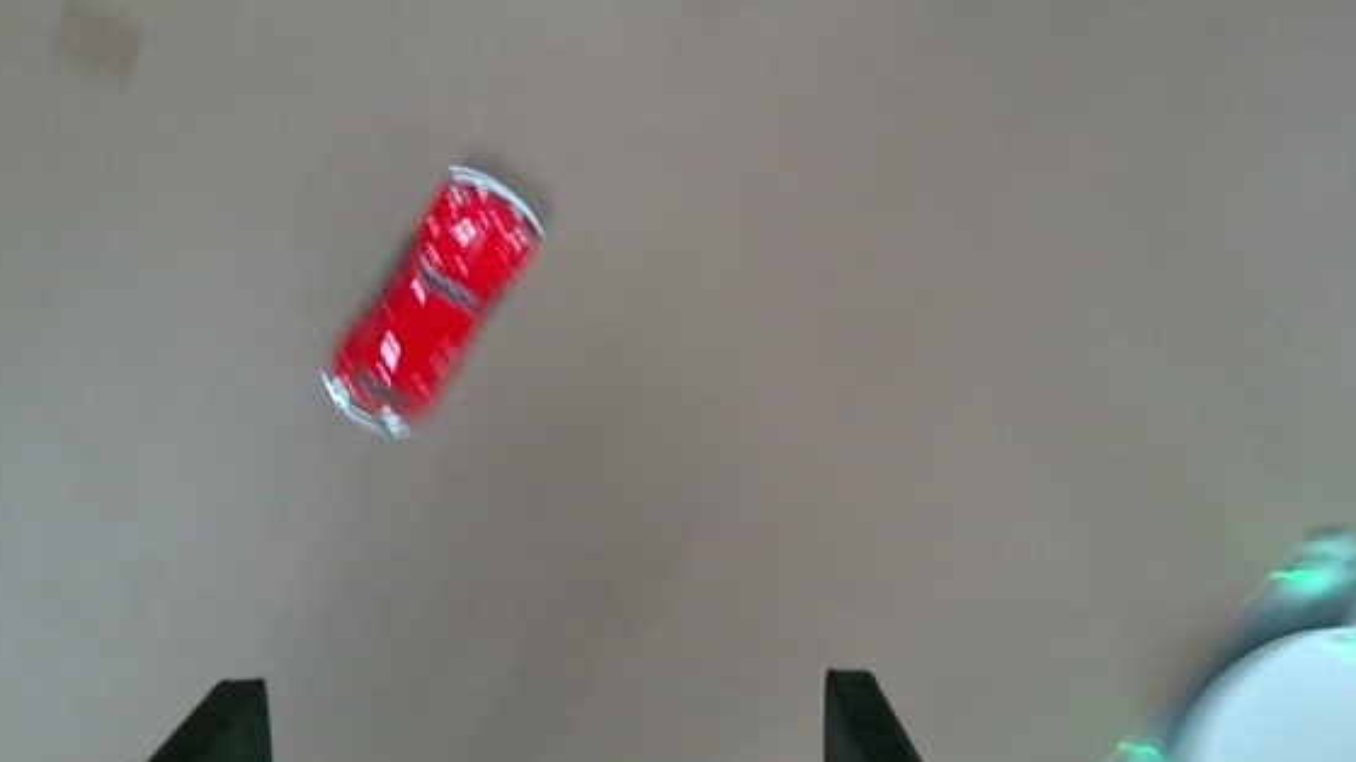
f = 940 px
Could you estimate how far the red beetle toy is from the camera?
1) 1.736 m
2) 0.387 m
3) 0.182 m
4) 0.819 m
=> 2)
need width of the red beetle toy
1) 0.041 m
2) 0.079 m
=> 1)
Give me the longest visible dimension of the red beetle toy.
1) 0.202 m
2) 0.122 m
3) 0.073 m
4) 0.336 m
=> 2)
